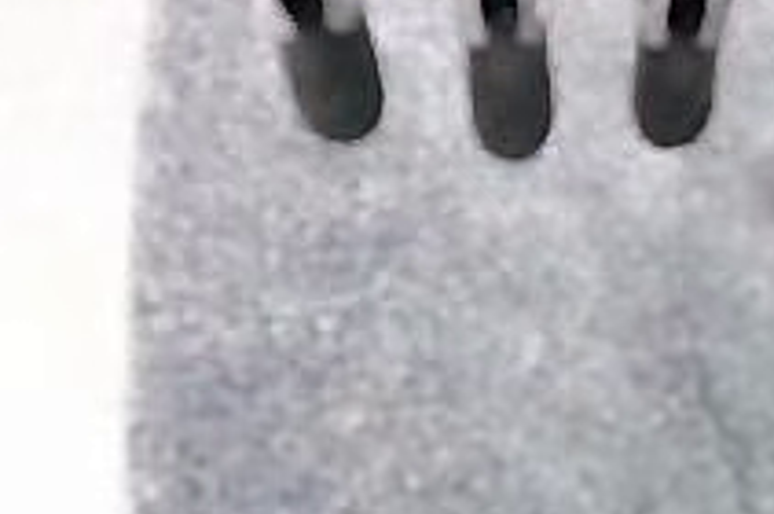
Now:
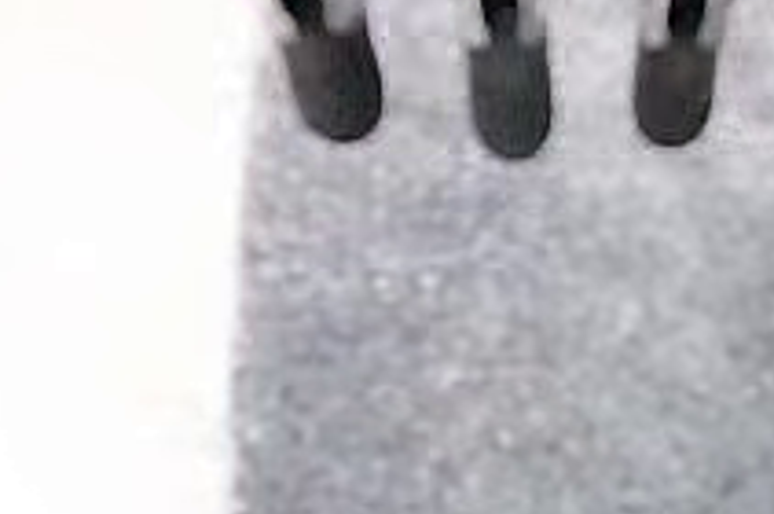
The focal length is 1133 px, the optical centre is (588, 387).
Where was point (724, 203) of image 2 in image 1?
[623, 229]
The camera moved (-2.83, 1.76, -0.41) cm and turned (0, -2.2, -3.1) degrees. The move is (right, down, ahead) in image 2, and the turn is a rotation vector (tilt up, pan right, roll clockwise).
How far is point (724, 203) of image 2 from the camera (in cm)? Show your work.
Same point in image 1: (623, 229)
Lens distortion: small
With the camera's turn undone = (623, 229) rotated by (0, 2.2, 3.1) degrees = (675, 232)
Shift in x = 675 − 724 = -49 px
Pixels from centre = 675 − 588 = 87 px
Depth = (focal length × move right − pixels from centre × move ahead) ÷ shift = (1133 × (-2.83) − 87 × (-0.41)) ÷ (-49) = (-3206.39 − (-35.67)) ÷ (-49) = -3170.72 ÷ (-49) = 64.7 cm
